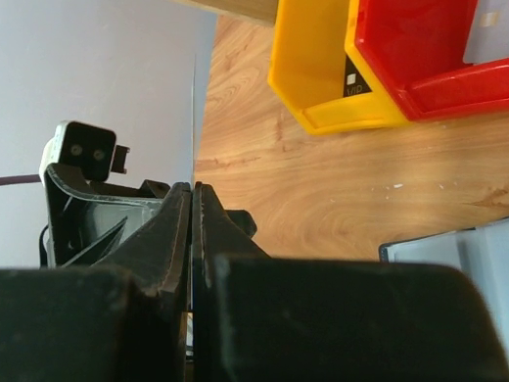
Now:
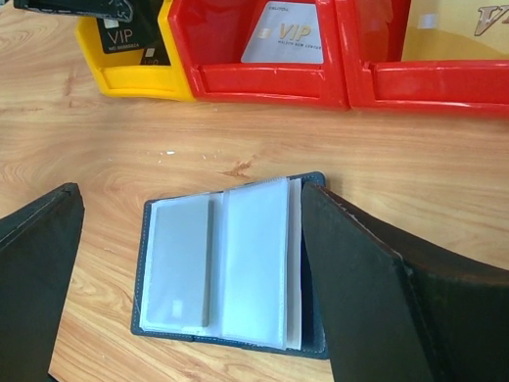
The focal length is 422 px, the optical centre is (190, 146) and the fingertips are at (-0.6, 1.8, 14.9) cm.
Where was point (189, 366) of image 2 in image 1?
out of view
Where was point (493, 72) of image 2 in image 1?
out of view
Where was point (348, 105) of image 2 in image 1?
out of view
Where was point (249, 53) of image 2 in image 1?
[472, 50]
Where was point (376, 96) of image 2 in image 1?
out of view
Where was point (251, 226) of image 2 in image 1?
out of view
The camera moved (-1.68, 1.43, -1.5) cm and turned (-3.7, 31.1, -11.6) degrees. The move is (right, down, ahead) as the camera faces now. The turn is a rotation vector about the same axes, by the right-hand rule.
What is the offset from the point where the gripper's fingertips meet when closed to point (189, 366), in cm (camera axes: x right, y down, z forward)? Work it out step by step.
Same point in image 1: out of view, so can't triangulate
Estimated depth ≈ 28.4 cm
Right of the camera ≈ -0.1 cm
Down from the camera ≈ 15.0 cm
From the fingertips = (right, down, depth) − fingertips = (-0.1, 15.0, 28.4) − (-0.6, 1.8, 14.9) = (0.5, 13.2, 13.5) cm
Would closing now pinch that exact spot? no
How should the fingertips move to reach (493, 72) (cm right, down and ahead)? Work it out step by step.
Same point in image 1: out of view, so can't triangulate
Estimated depth ≈ 18.5 cm
Right of the camera ≈ 13.5 cm
Down from the camera ≈ -3.3 cm
From the fingertips = (right, down, depth) − fingertips = (13.5, -3.3, 18.5) − (-0.6, 1.8, 14.9) = (14.1, -5.1, 3.6) cm
Would closing now pinch that exact spot? no
